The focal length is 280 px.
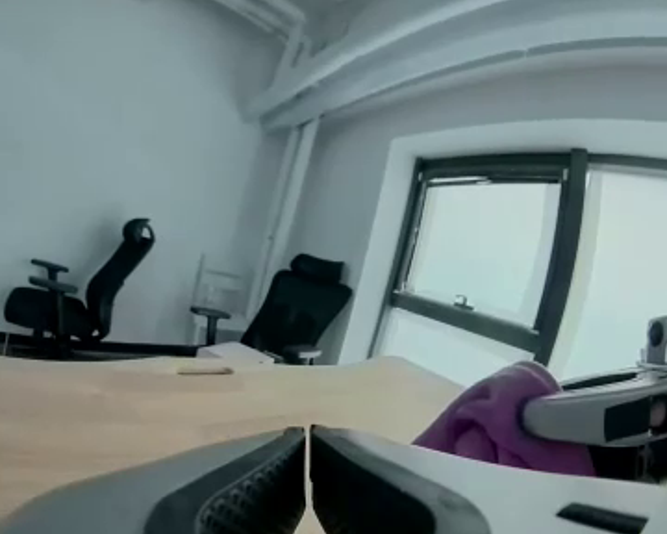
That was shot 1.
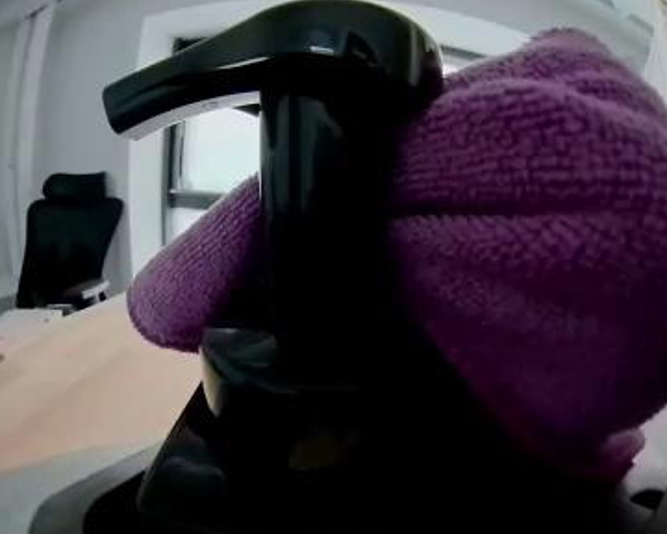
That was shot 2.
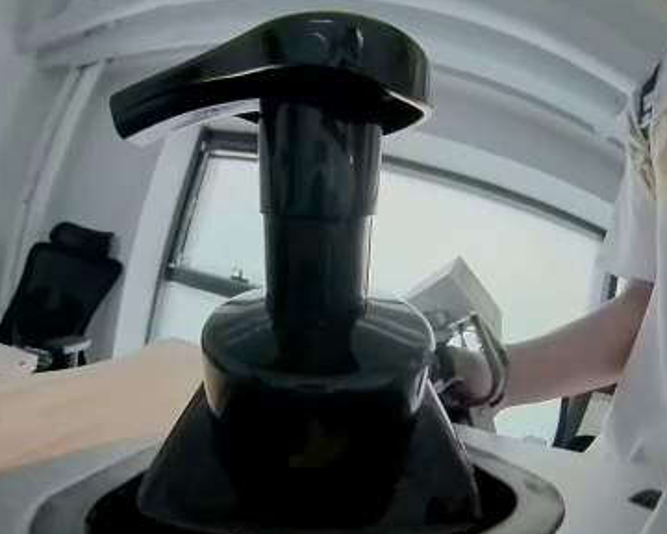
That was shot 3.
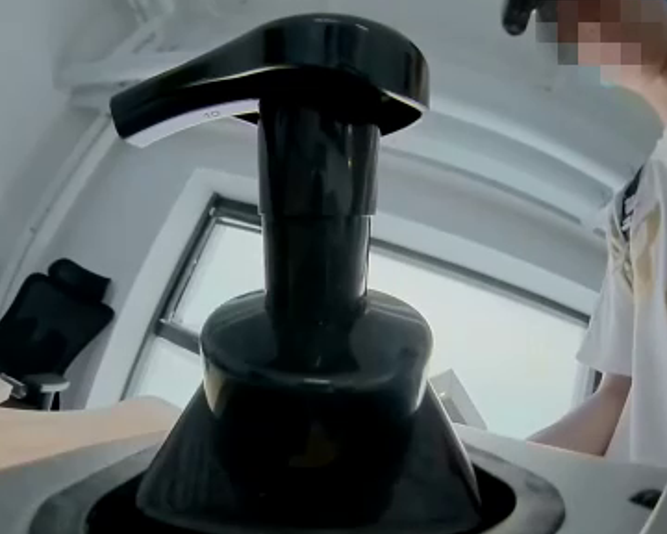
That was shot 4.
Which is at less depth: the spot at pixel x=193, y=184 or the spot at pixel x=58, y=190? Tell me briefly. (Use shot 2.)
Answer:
Closer: the spot at pixel x=58, y=190
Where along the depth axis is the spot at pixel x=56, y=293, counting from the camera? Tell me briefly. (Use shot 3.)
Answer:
I'd say 3.0 feet.
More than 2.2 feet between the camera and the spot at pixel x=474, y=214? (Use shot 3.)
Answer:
yep
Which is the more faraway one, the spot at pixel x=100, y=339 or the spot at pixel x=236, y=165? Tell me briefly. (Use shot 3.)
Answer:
Probably the spot at pixel x=236, y=165.
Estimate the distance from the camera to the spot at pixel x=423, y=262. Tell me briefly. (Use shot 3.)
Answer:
The depth is 4.7 feet.
